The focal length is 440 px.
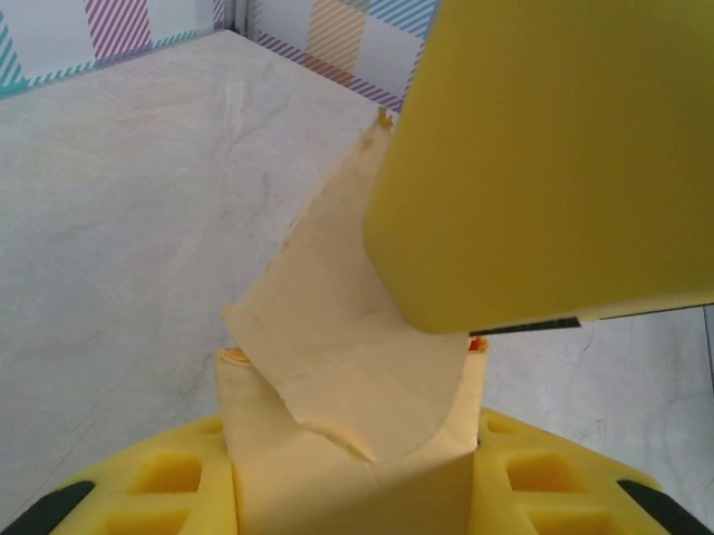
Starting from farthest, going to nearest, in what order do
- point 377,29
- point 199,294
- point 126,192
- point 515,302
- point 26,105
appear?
point 377,29
point 26,105
point 126,192
point 199,294
point 515,302

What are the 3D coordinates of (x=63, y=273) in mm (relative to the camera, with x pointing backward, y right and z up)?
(-311, -206, -3)

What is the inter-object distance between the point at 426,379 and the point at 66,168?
424 millimetres

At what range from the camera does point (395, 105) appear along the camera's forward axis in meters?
0.673

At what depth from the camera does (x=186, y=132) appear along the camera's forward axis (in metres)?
0.458

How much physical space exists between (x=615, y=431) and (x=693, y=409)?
94 millimetres

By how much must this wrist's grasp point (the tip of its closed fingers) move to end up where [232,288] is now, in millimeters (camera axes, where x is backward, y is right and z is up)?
(-246, -92, 20)

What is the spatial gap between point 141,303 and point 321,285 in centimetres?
28.9

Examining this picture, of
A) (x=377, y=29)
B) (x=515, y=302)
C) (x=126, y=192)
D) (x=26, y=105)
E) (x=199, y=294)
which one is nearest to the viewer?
(x=515, y=302)

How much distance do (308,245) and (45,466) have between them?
0.838ft

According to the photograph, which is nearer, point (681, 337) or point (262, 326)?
point (262, 326)

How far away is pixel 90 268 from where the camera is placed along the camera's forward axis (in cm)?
32.0

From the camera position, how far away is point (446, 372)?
64 millimetres

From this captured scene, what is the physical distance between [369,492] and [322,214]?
4.2 cm

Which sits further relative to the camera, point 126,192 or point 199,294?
point 126,192

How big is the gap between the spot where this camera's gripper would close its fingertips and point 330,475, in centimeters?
2.8

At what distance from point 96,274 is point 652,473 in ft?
1.414

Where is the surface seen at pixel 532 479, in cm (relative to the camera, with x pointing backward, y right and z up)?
(-6.4, 2.7, -3.1)

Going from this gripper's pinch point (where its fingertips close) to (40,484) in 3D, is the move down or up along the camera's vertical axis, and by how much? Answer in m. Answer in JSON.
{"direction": "down", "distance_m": 0.077}

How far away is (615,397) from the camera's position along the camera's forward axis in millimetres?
357

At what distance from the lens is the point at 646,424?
1.136ft

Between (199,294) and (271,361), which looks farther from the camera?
(199,294)

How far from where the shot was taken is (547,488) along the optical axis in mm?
63

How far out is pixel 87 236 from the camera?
33.7 cm

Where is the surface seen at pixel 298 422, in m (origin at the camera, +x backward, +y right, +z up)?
(-0.062, -0.007, -0.022)

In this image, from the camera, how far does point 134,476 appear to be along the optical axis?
6.2cm

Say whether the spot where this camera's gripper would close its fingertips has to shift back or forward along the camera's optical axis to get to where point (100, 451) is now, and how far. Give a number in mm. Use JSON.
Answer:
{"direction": "forward", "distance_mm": 150}
